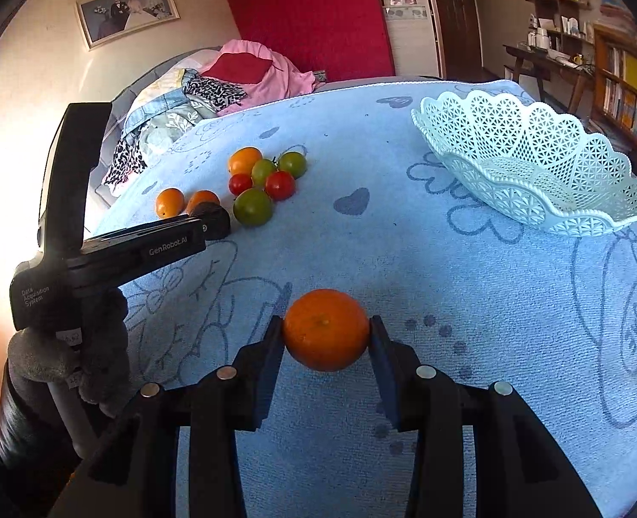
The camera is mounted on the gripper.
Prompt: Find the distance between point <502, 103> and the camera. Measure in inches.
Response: 7.8 in.

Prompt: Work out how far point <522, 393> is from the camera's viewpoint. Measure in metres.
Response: 0.089 m.

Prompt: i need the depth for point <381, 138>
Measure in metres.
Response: 0.289 m.

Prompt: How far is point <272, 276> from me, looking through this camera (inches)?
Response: 7.6 in.

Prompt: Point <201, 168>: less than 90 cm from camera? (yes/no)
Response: Yes.

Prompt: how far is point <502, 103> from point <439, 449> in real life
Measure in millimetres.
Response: 317 mm.

